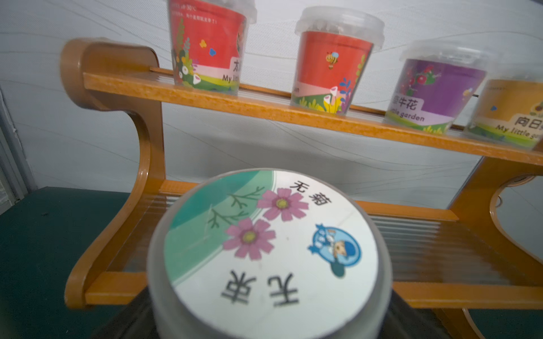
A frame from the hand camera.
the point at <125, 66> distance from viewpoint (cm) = 14.7
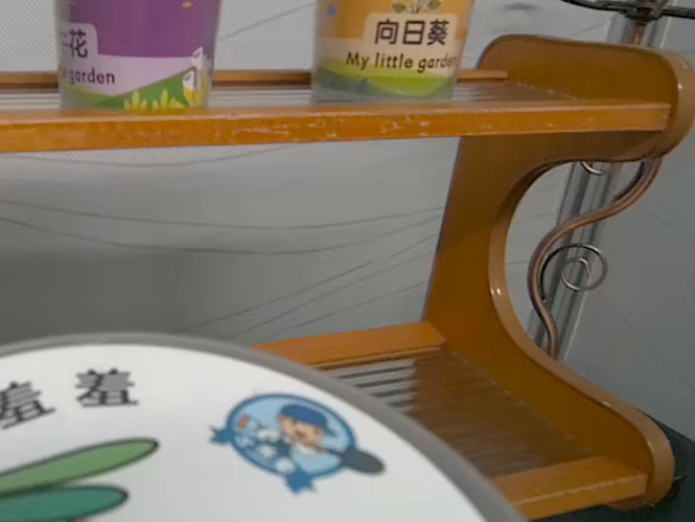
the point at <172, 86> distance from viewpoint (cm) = 22.8
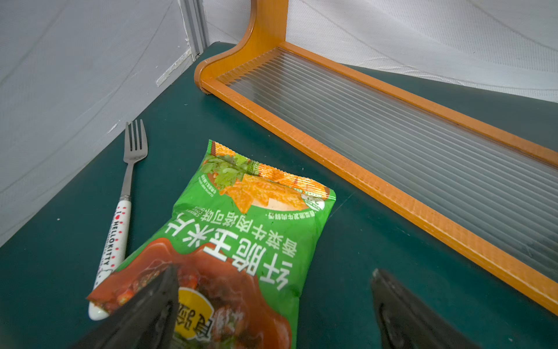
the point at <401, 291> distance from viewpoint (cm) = 7.6
